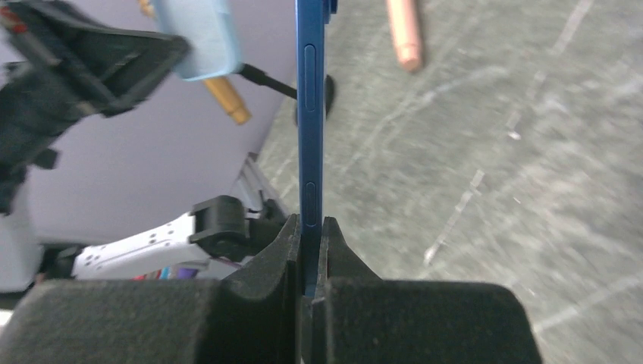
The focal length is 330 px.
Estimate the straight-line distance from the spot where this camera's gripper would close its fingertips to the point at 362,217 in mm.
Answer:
290

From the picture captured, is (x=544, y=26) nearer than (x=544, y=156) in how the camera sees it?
No

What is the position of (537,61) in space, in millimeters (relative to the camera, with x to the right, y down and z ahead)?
(193, -110, 300)

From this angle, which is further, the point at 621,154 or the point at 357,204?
the point at 357,204

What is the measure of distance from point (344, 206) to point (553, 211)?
260 millimetres

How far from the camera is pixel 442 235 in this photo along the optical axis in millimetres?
334

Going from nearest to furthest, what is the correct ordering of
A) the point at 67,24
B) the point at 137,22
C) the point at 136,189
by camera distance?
the point at 67,24
the point at 137,22
the point at 136,189

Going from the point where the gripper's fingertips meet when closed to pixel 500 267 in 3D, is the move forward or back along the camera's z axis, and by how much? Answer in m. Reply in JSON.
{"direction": "forward", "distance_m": 0.132}

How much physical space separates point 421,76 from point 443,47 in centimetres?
4.1

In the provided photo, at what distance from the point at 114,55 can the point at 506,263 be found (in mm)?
374

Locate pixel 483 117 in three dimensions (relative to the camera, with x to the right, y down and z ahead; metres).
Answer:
(0.157, -0.063, 0.329)

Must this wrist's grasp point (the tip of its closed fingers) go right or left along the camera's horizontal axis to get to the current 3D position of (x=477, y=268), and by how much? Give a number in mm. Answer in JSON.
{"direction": "right", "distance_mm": 142}

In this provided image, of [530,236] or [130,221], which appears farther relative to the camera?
[130,221]

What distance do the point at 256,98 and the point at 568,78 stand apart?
1.959ft

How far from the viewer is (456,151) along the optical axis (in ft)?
1.130

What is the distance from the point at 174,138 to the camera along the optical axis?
0.700m

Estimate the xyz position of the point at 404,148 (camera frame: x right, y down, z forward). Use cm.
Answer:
(9.4, -3.9, 40.4)

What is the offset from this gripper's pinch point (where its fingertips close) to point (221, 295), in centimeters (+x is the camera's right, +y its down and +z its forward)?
(-0.6, -0.6, -11.3)

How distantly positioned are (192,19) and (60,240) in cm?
66.4

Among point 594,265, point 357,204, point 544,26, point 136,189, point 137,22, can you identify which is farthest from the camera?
point 136,189

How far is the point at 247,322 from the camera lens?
46 millimetres

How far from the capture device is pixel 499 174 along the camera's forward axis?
302 mm

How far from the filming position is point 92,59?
27.0 cm

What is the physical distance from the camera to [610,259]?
0.740 ft

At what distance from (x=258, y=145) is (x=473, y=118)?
0.557 m

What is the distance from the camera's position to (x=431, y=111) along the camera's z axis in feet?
1.260

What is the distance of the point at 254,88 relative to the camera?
0.728 metres
